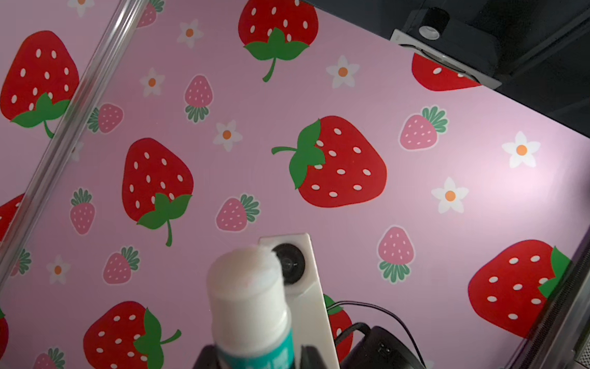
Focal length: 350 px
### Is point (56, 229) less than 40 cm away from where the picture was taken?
no

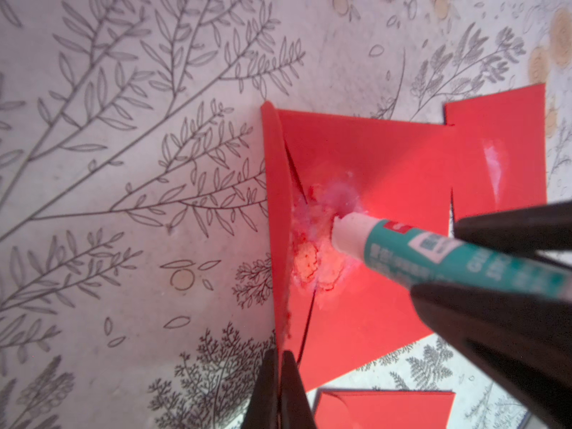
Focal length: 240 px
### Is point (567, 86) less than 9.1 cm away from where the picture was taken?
no

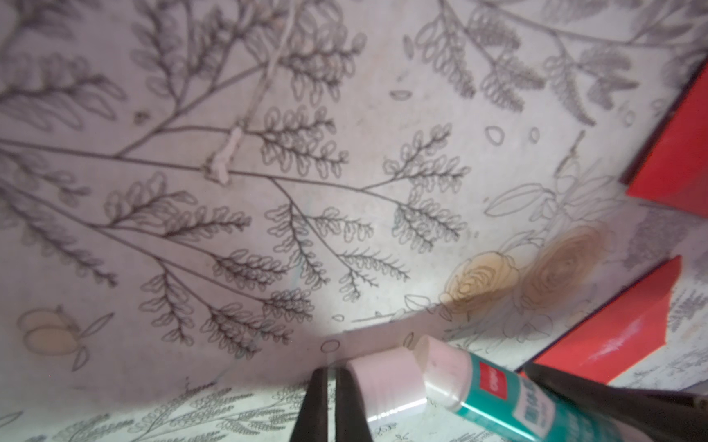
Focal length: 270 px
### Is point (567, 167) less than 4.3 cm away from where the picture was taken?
no

